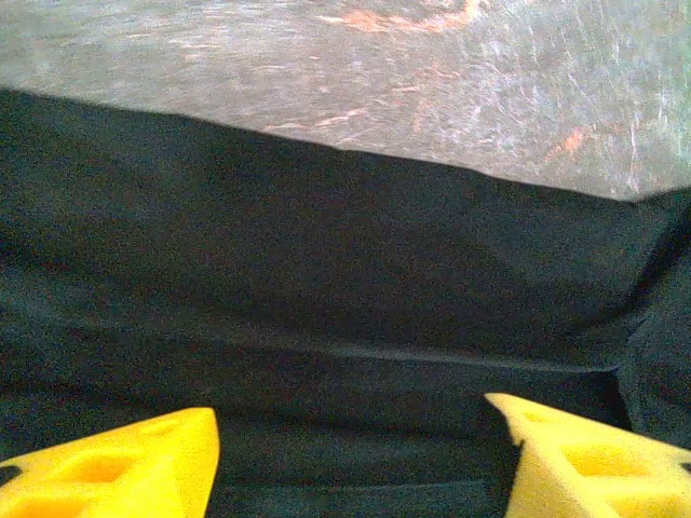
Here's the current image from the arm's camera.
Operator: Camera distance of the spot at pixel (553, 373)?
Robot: 278 millimeters from the camera.
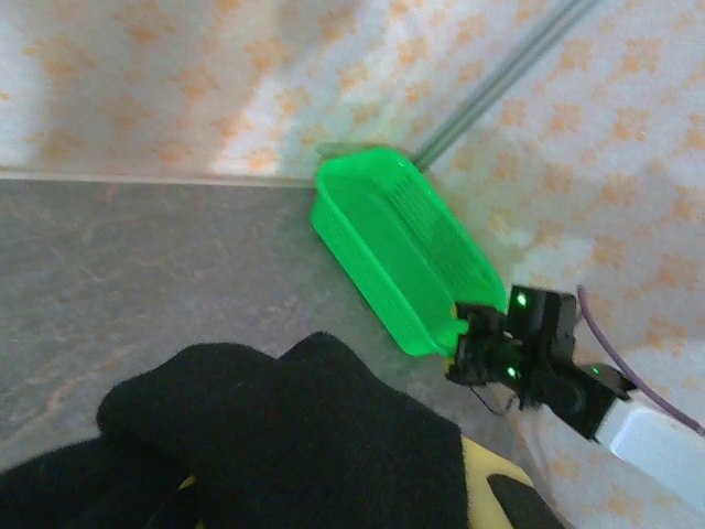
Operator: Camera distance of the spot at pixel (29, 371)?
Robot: 428 millimeters from the camera.
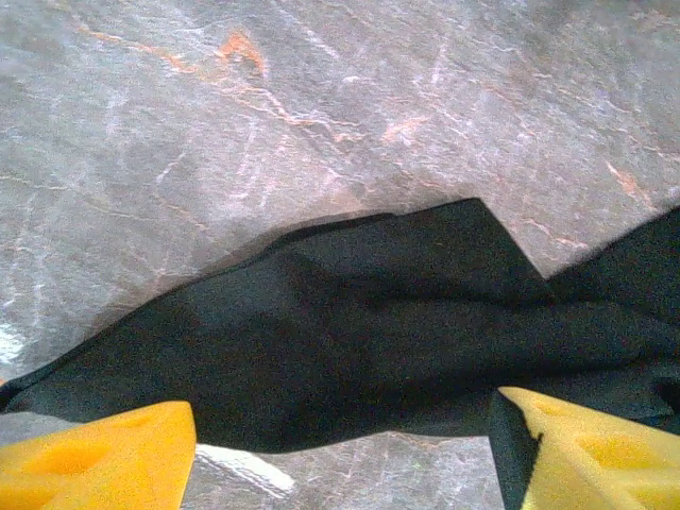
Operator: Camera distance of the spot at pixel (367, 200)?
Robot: 189 millimeters from the camera.
